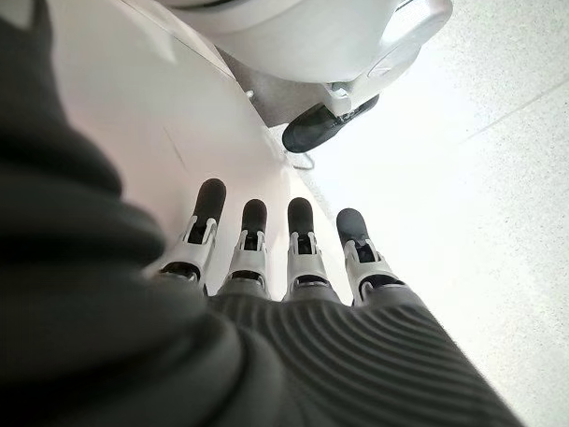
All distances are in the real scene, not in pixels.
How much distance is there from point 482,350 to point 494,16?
557 millimetres

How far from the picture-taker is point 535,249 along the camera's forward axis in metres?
0.499

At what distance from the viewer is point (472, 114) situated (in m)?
0.478

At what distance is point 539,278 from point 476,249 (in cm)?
11.1

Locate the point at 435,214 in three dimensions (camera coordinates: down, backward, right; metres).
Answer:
(0.002, -0.515, 0.261)

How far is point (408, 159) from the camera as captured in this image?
50.4 centimetres

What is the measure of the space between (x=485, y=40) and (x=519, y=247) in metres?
0.333

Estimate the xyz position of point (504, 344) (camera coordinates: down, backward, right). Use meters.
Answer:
(0.235, -0.533, 0.393)

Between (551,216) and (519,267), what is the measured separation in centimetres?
9.6

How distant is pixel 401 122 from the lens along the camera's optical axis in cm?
49.4

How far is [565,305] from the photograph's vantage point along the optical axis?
19.88 inches

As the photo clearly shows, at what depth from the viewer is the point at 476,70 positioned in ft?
1.523

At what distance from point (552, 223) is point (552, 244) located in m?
0.035

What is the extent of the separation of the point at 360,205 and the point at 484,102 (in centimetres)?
24.2

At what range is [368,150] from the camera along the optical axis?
0.511 meters

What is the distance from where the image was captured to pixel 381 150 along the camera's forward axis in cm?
50.8

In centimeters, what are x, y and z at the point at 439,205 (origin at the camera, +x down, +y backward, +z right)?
(-1.4, -51.1, 26.5)

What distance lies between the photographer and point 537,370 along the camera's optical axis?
53.1cm
